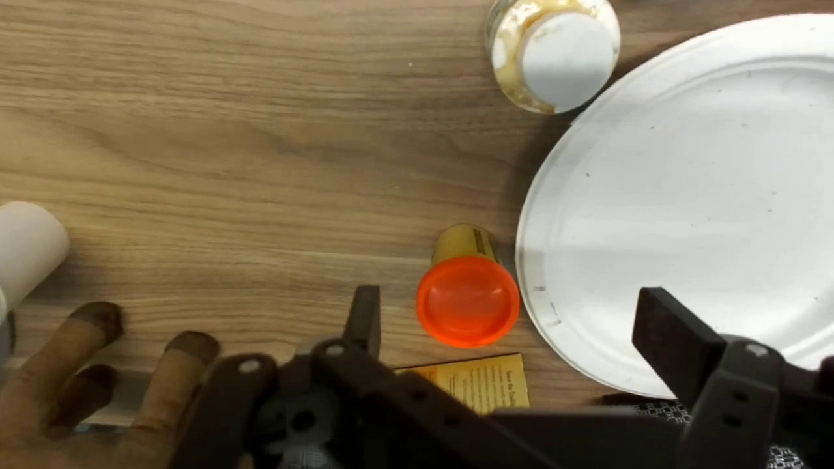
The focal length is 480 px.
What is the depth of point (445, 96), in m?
0.242
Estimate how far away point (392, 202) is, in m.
0.271
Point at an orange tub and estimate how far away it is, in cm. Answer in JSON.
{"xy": [468, 299], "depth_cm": 23.0}
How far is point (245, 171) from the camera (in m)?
0.269
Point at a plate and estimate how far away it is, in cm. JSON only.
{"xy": [672, 208], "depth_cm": 26.0}
